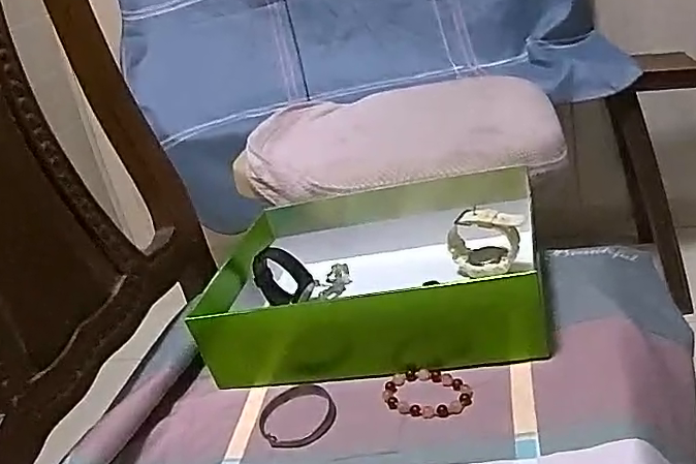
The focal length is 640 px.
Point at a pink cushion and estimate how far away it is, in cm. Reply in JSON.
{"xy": [464, 125], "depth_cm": 72.3}
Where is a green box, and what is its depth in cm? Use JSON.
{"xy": [389, 233], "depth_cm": 64.4}
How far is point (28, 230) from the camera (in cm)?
43.0
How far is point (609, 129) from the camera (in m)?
1.288
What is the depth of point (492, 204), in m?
0.610
